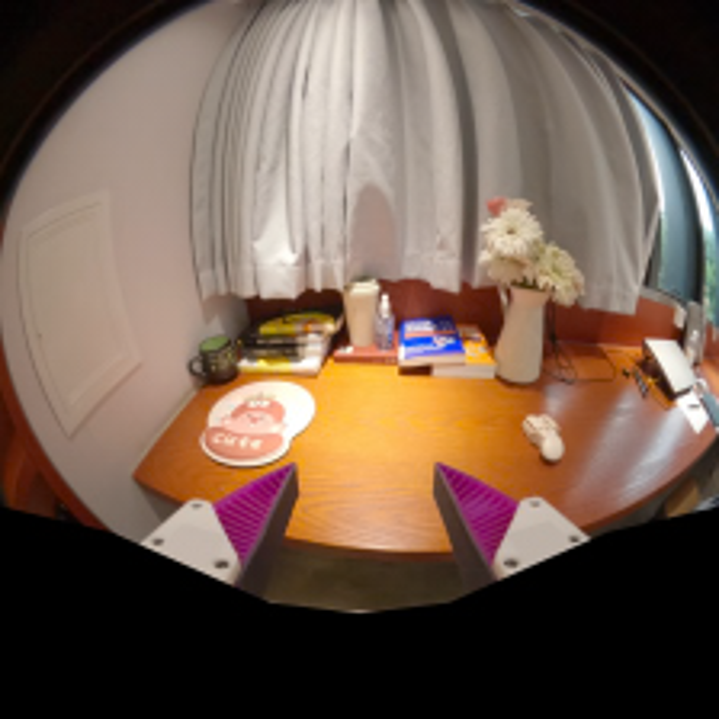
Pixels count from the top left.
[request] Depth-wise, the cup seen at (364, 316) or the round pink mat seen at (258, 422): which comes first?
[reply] round pink mat
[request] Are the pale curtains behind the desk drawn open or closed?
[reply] The curtains are drawn closed across most of the back.
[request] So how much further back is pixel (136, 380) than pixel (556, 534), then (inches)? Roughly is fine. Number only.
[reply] 14
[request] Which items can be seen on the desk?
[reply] There are a dark mug, a pink and white mat, books, a pale cup, a clear bottle, a white vase of flowers, a small white object and some cables.
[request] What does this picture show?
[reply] A wide-angle view from a gripper with two purple-ridged fingers, facing a wooden desk with books, a mug, a mat and a vase of flowers in front of pale curtains.
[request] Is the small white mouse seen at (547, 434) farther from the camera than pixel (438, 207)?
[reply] no
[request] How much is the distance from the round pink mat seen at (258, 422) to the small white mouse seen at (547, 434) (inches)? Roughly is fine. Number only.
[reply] 20
